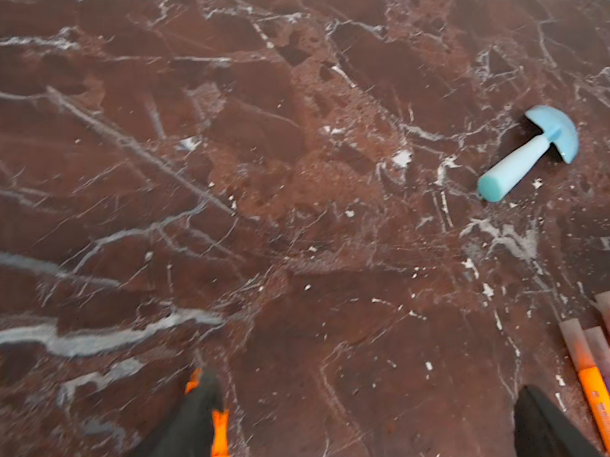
Prompt: For the gripper to line itself up with the purple pen @ x=595, y=338, does it need to move left or right?
(A) right
(B) left
Response: A

Prompt: Hey, if someone wanted to slide the orange pen @ x=600, y=401 so it lines up with the gripper, would they push it right or left in the photo?
(A) left
(B) right
Response: A

